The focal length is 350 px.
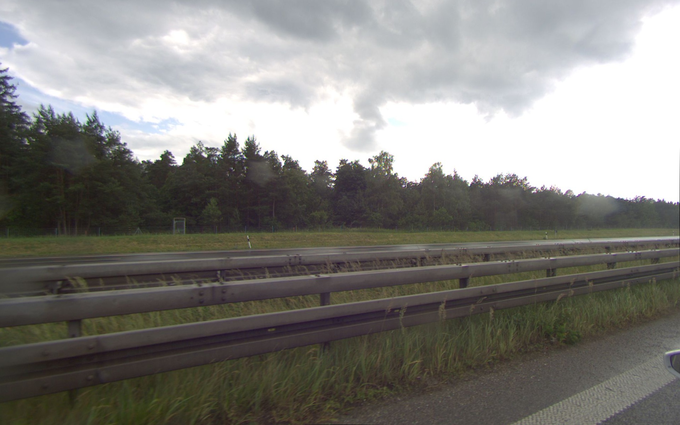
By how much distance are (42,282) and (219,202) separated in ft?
157

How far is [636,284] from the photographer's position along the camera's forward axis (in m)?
6.64

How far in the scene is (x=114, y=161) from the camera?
43949 mm

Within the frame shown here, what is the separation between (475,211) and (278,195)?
152 ft

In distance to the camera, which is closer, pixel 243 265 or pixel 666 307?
pixel 243 265

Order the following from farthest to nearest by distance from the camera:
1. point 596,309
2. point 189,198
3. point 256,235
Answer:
point 189,198, point 256,235, point 596,309

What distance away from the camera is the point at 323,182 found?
66.0 m

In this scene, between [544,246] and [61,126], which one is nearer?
[544,246]

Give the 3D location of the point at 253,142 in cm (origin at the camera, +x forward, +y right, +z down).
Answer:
(5182, -1331, -1028)

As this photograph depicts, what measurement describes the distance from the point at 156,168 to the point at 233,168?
120 ft

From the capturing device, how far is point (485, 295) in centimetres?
415

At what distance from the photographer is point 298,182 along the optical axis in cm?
6302

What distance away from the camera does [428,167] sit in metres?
70.4

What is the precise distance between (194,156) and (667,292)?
53.5 metres

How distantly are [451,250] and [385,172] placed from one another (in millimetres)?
58112

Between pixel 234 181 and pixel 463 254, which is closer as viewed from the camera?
pixel 463 254

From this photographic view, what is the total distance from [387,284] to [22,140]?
4686cm

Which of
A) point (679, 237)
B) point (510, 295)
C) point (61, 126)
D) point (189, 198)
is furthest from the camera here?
point (189, 198)

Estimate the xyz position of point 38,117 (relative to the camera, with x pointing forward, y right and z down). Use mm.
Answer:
(36748, -32049, -9943)

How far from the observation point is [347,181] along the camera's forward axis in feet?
225

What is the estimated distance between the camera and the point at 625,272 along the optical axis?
626 cm

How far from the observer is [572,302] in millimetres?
5233

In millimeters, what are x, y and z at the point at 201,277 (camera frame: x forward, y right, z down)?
(5177, -2092, 887)
